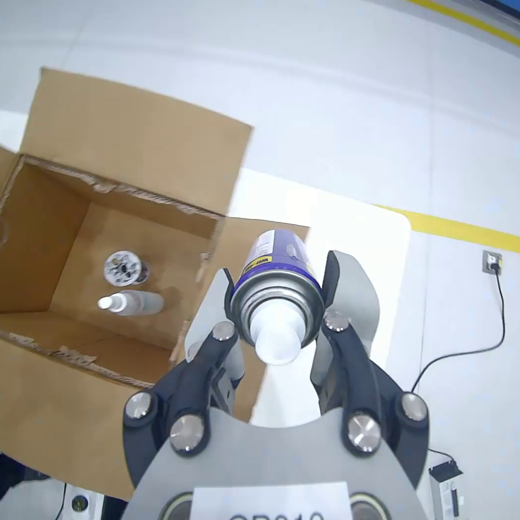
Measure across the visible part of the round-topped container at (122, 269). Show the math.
Real span: about 6.6 cm
Edge pixels: (103, 271), (146, 265)
Apparent span = sqrt((146 - 103)^2 + (271 - 265)^2) = 43 px
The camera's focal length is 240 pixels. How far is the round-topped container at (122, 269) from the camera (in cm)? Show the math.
Depth = focal length * real span / apparent span = 240 * 6.6 / 43 = 36.8 cm
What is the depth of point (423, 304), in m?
1.081
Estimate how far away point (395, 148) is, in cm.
117.7
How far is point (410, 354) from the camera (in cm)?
103.5
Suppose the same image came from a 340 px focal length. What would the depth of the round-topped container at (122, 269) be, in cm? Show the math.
Depth = focal length * real span / apparent span = 340 * 6.6 / 43 = 52.2 cm
